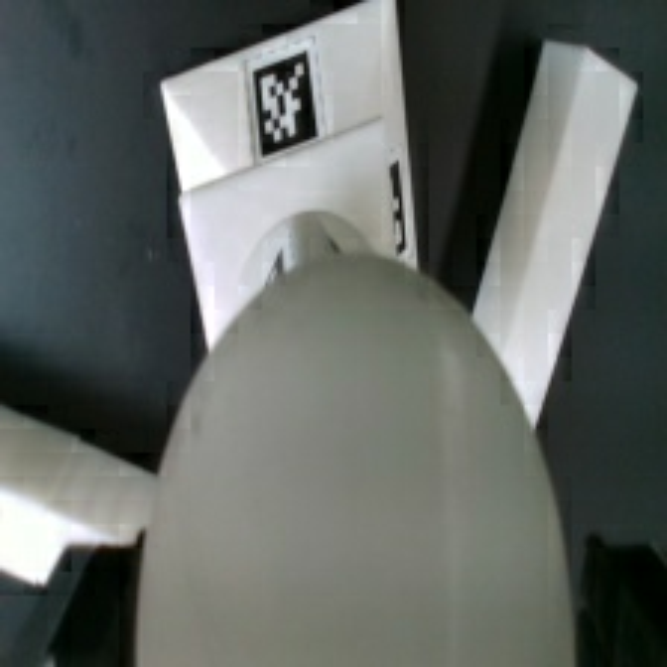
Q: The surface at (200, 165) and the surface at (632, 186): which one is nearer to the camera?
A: The surface at (200, 165)
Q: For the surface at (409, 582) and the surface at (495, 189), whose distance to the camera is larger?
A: The surface at (495, 189)
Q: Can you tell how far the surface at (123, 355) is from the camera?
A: 19.6 cm
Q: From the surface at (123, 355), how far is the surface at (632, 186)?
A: 21.8 cm
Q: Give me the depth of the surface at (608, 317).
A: 21.2 cm
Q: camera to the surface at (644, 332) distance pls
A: 21.5 cm
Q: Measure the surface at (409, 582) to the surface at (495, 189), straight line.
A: 15.4 cm
